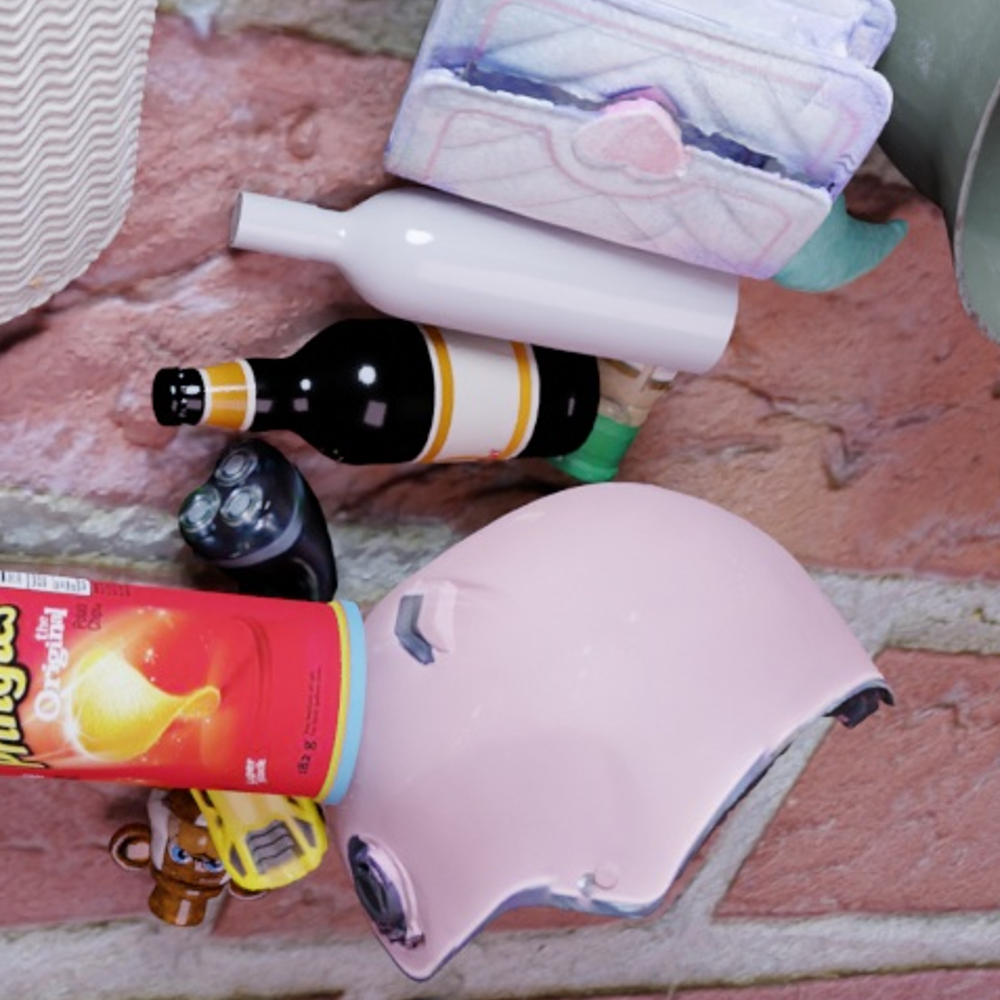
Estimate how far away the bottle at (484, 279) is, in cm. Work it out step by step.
Opposite edges: (237, 199), (730, 340)
Real span ~ 20.0 cm
Apparent span = sqrt((730 - 237)**2 + (340 - 199)**2) = 513 px
Focal length ~ 1920 px
Depth = focal length * real span / apparent span = 1920 * 20.0 / 513 = 74.9 cm
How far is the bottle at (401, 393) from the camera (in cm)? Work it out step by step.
Opposite edges: (150, 393), (598, 390)
Real span ~ 18.0 cm
Apparent span = sqrt((598 - 150)**2 + (393 - 390)**2) = 448 px
Depth = focal length * real span / apparent span = 1920 * 18.0 / 448 = 77.1 cm
